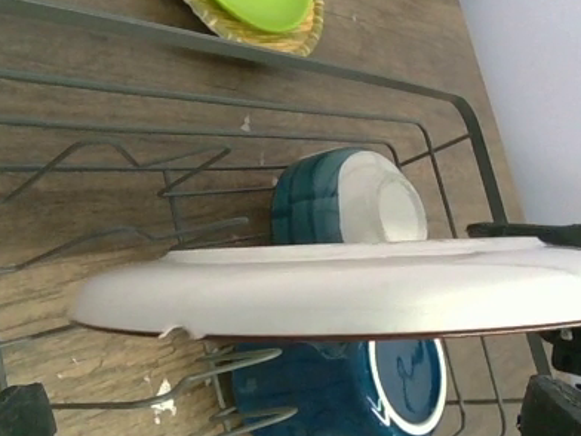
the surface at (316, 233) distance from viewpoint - 341mm
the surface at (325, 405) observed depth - 286mm
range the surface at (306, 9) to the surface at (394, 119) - 154mm
